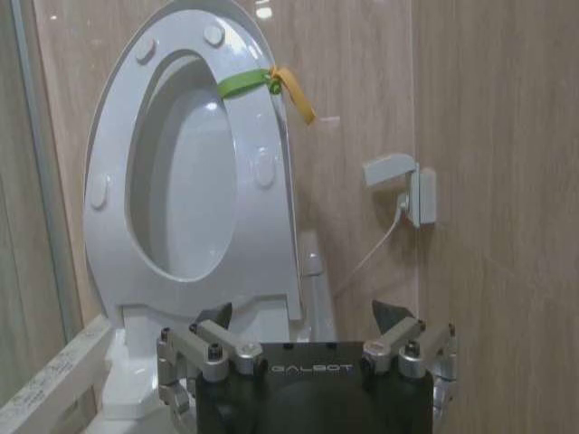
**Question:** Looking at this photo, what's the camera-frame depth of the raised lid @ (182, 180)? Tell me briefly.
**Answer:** The depth is 22.4 inches.

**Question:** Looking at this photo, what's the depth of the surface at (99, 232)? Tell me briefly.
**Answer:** The depth is 19.8 inches.

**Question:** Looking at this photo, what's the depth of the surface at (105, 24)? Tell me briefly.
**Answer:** The depth is 33.4 inches.

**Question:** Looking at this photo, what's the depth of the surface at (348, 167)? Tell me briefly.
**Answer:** The depth is 32.4 inches.

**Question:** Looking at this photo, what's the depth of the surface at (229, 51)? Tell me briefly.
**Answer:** The depth is 19.3 inches.

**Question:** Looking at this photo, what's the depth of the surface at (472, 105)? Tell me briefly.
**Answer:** The depth is 18.9 inches.

